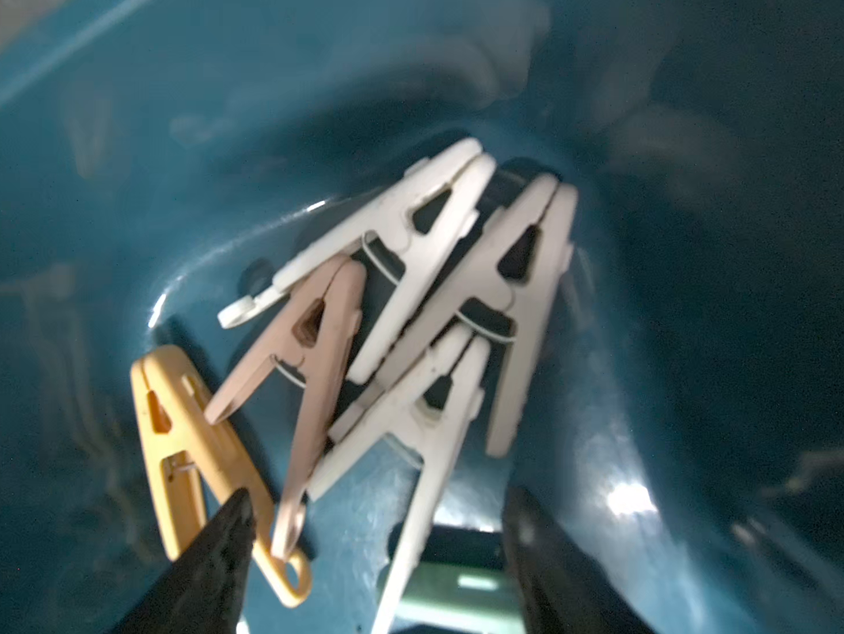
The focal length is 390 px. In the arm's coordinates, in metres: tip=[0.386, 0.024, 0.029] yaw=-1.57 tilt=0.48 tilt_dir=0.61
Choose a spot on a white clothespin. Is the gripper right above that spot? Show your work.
White clothespin: pixel (461, 169)
Where the gripper would land: (384, 482)
Gap right in the picture ≈ 0.019 m
Gap up in the picture ≈ 0.075 m
Picture right, in the arm's axes = (cos(yaw), sin(yaw)) = (cos(-1.57), sin(-1.57)) = (0.001, -1.000)
Picture up, in the arm's axes = (-sin(yaw), cos(yaw)) = (1.000, 0.001)
Move = gap right · picture right + gap up · picture up = 0.019 · (0.001, -1.000) + 0.075 · (1.000, 0.001) = (0.075, -0.019) m
New position = tip + move = (0.386, 0.024) + (0.075, -0.019) = (0.461, 0.005) m
Length of the move = √(0.075² + (-0.019)²) = 0.077 m
Lined up (within 0.02 m)? 0.077 ≥ 0.02, so no
